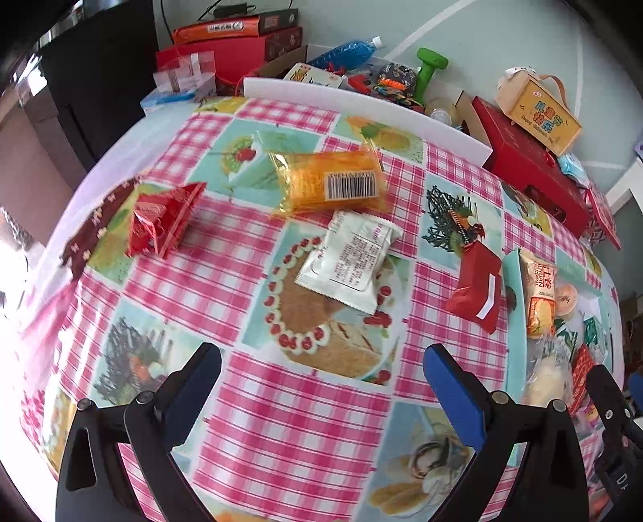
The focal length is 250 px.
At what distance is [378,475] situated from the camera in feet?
0.46

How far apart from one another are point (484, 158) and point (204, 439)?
482mm

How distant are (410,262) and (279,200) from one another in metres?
0.14

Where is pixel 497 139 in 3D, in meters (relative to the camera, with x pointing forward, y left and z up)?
(0.312, -0.323, 0.251)

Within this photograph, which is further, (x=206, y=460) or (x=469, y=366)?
(x=469, y=366)

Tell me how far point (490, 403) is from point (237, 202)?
0.24m

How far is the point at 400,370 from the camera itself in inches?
6.93

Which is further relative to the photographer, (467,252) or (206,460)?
(467,252)

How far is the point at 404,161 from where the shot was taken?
257 mm

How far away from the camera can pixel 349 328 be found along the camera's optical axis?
18.6 centimetres

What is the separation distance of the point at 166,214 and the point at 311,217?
12.7 cm

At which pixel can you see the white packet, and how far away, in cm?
(347,261), 18.7 cm

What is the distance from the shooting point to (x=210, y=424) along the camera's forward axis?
5.71 inches

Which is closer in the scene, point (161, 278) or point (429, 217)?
point (161, 278)

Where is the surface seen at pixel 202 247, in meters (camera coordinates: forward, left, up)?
(0.199, 0.104, 0.025)

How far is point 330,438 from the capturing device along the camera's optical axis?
0.15 m

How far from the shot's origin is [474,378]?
76mm

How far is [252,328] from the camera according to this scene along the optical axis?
0.583 feet
